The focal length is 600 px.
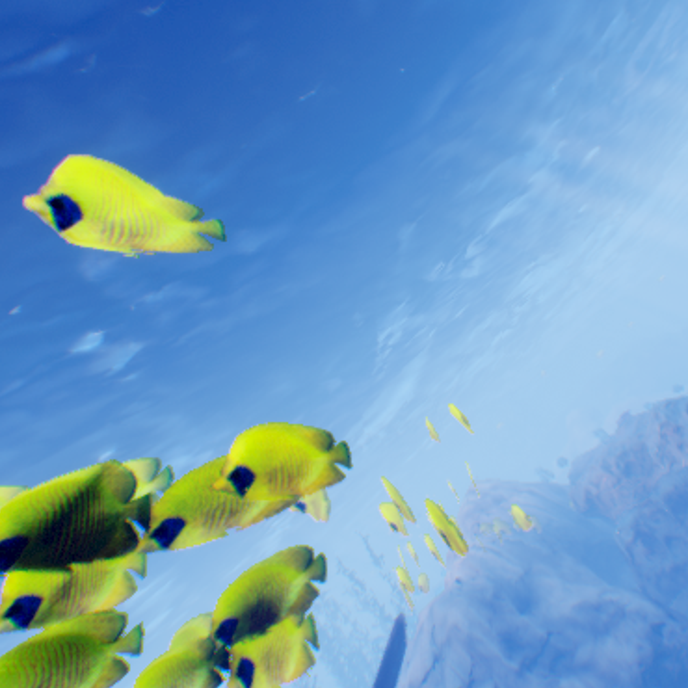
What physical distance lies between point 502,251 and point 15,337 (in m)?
21.1

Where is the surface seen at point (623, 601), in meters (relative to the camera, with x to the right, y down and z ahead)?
(6.49, 5.88, 13.48)

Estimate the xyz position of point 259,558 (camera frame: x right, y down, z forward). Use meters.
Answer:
(-5.30, 14.37, 43.82)

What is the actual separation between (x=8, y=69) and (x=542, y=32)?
1288cm

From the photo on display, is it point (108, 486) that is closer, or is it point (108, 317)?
point (108, 486)

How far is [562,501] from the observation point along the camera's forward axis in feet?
66.9

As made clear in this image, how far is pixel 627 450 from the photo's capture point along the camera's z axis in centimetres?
1689

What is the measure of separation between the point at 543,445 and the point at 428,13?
52.7 m

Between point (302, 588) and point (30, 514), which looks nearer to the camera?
point (30, 514)

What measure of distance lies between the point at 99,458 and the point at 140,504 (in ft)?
53.5

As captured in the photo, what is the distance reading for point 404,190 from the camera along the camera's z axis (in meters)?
17.0

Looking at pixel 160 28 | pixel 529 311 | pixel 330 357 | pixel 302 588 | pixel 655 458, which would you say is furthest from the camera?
pixel 529 311

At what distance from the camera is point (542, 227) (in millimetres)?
28899

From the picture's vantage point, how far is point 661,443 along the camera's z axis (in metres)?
14.9

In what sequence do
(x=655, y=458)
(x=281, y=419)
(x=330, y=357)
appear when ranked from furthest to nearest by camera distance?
(x=281, y=419), (x=330, y=357), (x=655, y=458)

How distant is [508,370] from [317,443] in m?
57.9

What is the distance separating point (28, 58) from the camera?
820 cm

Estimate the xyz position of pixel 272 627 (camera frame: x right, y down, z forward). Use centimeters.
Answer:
(-37, 163, 377)

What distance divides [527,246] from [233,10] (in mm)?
23343

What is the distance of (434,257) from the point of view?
73.8 ft

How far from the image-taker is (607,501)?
55.5ft

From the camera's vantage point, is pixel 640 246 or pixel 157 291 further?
pixel 640 246

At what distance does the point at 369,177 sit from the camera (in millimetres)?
15343
